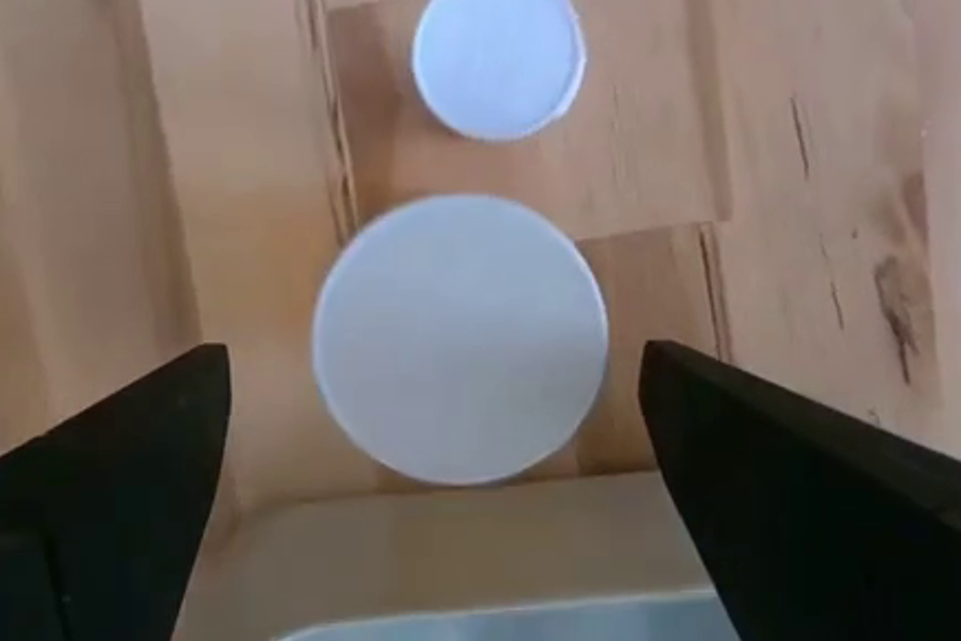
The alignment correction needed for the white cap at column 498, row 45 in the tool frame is 7 mm right and 46 mm up.
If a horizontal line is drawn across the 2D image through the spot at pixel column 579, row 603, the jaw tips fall above it.
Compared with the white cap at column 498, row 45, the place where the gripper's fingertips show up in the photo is lower.
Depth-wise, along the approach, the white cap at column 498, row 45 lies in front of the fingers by 13 mm.
